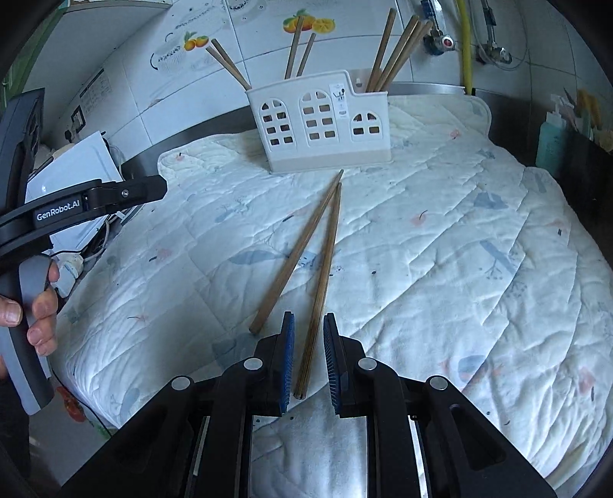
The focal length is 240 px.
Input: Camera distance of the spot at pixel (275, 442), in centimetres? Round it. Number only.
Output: 10
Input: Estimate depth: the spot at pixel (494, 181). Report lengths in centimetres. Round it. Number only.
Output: 22
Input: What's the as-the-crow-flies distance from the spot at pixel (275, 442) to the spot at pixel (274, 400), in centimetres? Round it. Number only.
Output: 6
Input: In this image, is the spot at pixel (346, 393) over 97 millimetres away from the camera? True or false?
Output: false
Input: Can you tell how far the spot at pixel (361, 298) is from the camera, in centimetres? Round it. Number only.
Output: 16
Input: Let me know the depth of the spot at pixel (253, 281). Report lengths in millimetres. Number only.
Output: 191
